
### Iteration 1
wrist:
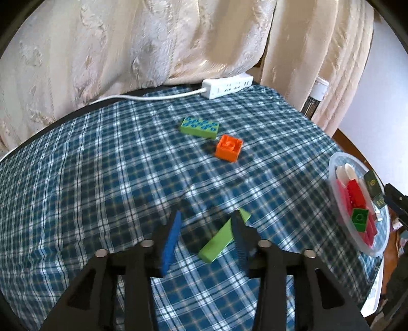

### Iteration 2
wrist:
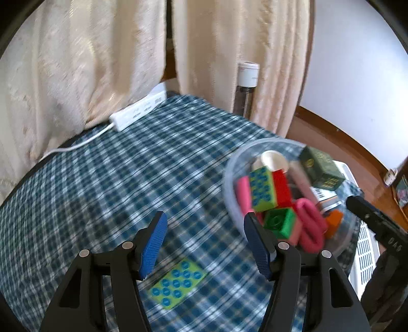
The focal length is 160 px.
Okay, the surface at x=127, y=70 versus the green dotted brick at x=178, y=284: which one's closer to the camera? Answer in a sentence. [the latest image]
The green dotted brick at x=178, y=284 is nearer.
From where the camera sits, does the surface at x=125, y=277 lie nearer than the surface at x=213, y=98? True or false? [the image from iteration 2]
True.
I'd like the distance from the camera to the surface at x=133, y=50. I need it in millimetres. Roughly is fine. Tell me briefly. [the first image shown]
Approximately 220 mm.
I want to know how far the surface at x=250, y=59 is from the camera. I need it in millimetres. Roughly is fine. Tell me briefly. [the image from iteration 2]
Roughly 643 mm from the viewpoint.
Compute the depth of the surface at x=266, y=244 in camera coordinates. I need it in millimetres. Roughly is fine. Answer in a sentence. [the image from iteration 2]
I'd say 77 mm.
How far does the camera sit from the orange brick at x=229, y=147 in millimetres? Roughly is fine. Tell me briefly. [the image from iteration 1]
219 mm, roughly.
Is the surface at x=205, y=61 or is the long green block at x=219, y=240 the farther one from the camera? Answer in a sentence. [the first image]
That would be the surface at x=205, y=61.
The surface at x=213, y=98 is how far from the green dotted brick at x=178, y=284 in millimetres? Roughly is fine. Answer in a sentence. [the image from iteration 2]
My estimate is 571 mm.
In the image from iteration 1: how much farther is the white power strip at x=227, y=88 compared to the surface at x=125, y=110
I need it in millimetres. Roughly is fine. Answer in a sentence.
I'd say 64 mm.
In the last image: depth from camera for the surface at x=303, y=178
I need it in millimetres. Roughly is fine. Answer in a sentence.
The surface at x=303, y=178 sits about 208 mm away.
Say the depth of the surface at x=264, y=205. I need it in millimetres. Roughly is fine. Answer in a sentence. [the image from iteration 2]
I'd say 174 mm.
